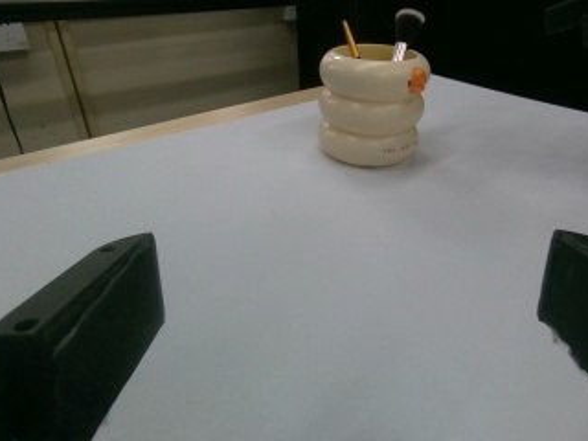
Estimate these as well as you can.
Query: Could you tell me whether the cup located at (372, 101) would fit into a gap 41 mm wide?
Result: No
